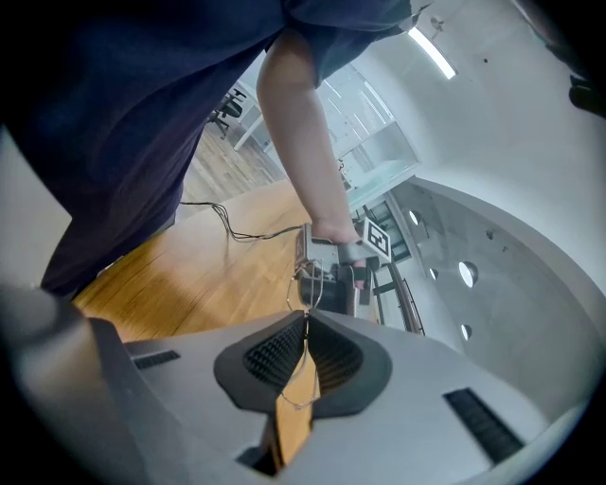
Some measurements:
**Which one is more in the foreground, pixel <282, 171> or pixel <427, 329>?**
It's pixel <282, 171>.

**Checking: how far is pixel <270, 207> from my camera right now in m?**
Approximately 0.51 metres.

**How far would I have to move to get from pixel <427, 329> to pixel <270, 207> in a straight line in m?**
About 7.36 metres.

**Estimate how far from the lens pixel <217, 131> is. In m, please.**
About 1.85 metres from the camera.

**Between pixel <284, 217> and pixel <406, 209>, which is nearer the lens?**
Pixel <284, 217> is nearer.

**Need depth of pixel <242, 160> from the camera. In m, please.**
2.04 metres.

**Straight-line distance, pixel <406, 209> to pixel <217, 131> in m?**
Just about 6.21 metres.

